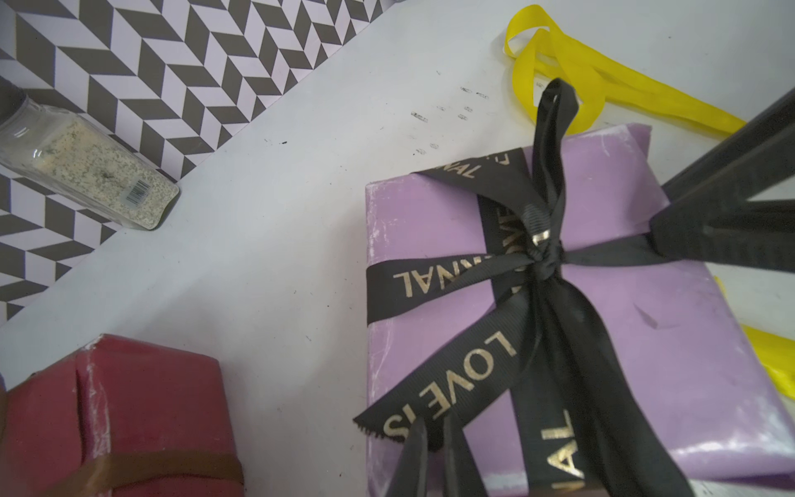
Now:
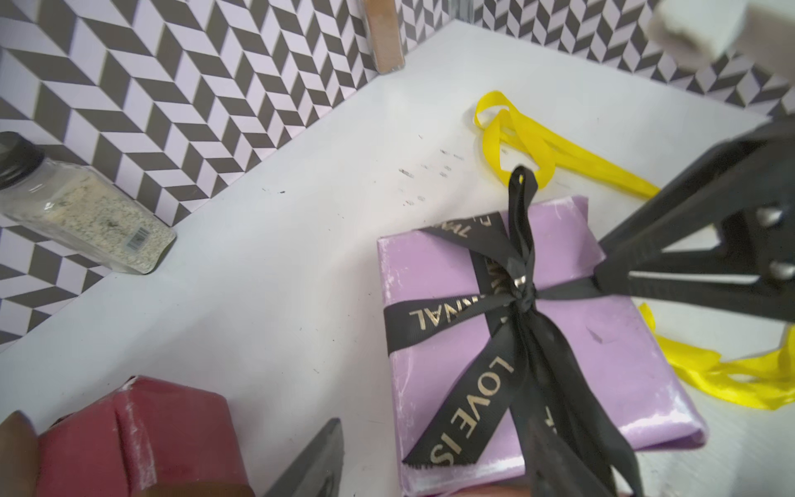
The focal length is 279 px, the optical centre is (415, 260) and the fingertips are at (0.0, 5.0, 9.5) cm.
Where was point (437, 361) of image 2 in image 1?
[423, 337]
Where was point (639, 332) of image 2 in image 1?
[717, 316]
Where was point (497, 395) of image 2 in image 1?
[487, 381]
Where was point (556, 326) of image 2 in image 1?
[588, 302]
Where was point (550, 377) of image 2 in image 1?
[573, 370]
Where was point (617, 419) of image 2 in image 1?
[669, 437]
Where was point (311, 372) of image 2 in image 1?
[303, 339]
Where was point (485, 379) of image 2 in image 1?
[474, 357]
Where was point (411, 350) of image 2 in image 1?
[392, 322]
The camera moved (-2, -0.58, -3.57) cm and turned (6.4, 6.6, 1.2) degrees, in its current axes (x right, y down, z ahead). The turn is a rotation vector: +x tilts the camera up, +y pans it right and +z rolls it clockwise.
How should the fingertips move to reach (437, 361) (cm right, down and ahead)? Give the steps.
Same point in image 1: (423, 337)
Lens distortion: small
Without the rotation = (423, 337) rotated by (-6.4, -6.6, -1.2) degrees = (392, 372)
Disparity in x = 392 − 437 = -45 px
Pixels from centre = 392 − 415 = -23 px
Depth = (focal length × move right − pixels from centre × move ahead) ÷ disparity = (279 × (-2) − (-23) × (-3.57)) ÷ (-45) = (-558 − 82.11) ÷ (-45) = -640.11 ÷ (-45) = 14.2 cm
Right of the camera ≈ 1.1 cm
Down from the camera ≈ 4.8 cm
From the fingertips = (right, down, depth) − fingertips = (1.1, 4.8, 14.2) − (0.0, 5.0, 9.5) = (1.1, -0.2, 4.7) cm
Between the fingers? no
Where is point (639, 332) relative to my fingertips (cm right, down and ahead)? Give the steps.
Same point in image 1: (717, 316)
Lens distortion: small, but non-square pixels can throw off triangulation
Depth ≈ 13.9 cm
Right of the camera ≈ 11.1 cm
Down from the camera ≈ 3.3 cm
From the fingertips = (right, down, depth) − fingertips = (11.1, 3.3, 13.9) − (0.0, 5.0, 9.5) = (11.1, -1.7, 4.4) cm
Between the fingers? no
